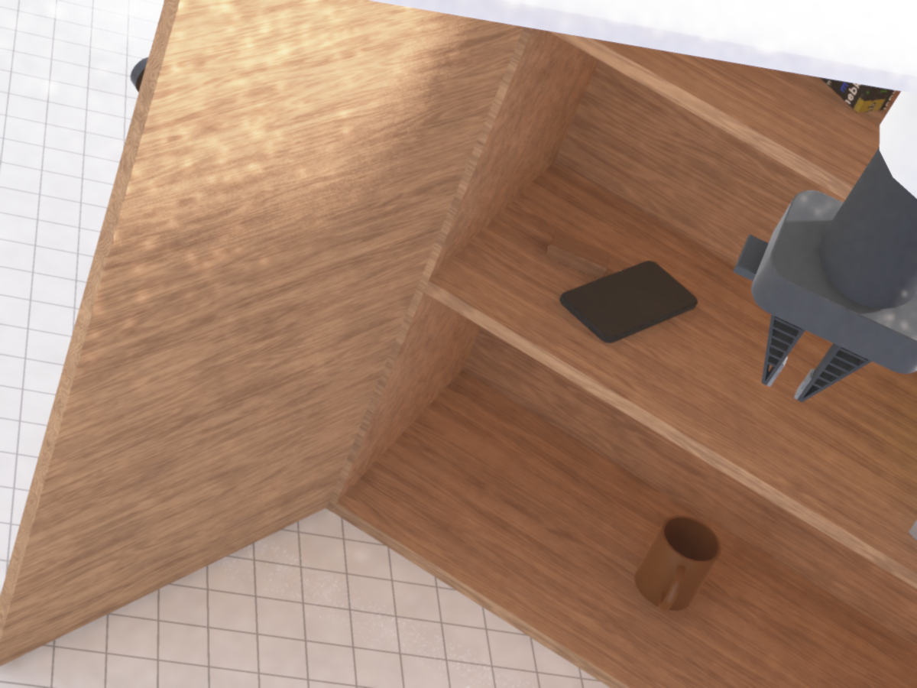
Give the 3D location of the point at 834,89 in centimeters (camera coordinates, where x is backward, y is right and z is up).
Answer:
(-172.7, 33.3, 22.5)

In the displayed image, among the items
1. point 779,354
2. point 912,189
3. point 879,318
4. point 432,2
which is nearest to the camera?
point 432,2

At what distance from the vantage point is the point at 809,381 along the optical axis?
33.94 inches

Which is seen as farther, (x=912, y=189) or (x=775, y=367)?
(x=775, y=367)

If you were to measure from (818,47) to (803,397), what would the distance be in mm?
366

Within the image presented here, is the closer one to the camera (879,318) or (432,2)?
(432,2)

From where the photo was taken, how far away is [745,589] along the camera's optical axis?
213.8 cm

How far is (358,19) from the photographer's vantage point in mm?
1484

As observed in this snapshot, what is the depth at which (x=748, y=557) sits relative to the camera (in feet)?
7.15

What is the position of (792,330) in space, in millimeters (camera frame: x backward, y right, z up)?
(-839, 144, 6)

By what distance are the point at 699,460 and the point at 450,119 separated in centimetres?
64.7

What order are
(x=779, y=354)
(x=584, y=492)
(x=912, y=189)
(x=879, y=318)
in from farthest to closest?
(x=584, y=492)
(x=779, y=354)
(x=879, y=318)
(x=912, y=189)

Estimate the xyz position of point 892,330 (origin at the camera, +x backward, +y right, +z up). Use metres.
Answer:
(-0.777, 0.173, 0.005)

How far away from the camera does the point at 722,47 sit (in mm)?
503

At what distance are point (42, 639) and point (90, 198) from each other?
2.274 feet

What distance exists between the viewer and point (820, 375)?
2.804 feet

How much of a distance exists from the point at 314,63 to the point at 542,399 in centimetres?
82.8

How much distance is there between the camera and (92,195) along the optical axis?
2307 millimetres

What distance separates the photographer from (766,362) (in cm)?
86.2

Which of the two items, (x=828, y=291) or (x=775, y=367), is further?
(x=775, y=367)

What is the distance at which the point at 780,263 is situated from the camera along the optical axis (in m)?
0.78

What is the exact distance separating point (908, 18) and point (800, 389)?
0.34 m

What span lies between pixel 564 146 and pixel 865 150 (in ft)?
1.54
